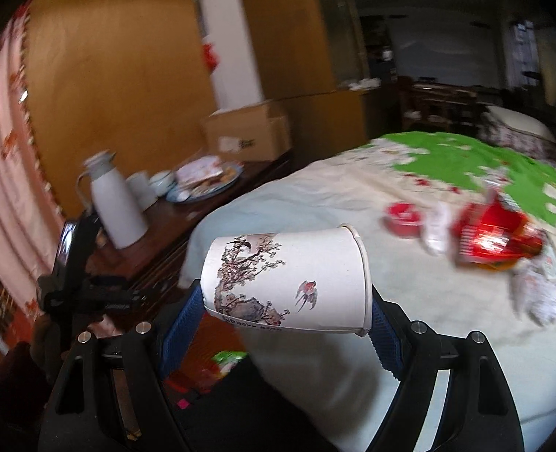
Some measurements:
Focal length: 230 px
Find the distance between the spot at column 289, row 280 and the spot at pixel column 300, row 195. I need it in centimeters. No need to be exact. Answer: 33 cm.
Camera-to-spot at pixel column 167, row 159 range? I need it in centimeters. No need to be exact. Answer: 100 cm.
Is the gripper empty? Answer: No, it is holding a pale object with a printed design.
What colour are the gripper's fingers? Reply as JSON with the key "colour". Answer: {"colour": "black"}
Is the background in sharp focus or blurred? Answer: The background is blurred, with streaks that look like motion.
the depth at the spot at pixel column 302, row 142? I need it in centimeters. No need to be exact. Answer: 112 cm.
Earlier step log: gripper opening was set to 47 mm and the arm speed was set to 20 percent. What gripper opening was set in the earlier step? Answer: 47 mm
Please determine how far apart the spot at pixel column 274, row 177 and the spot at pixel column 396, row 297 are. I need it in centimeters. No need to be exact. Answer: 90 cm.
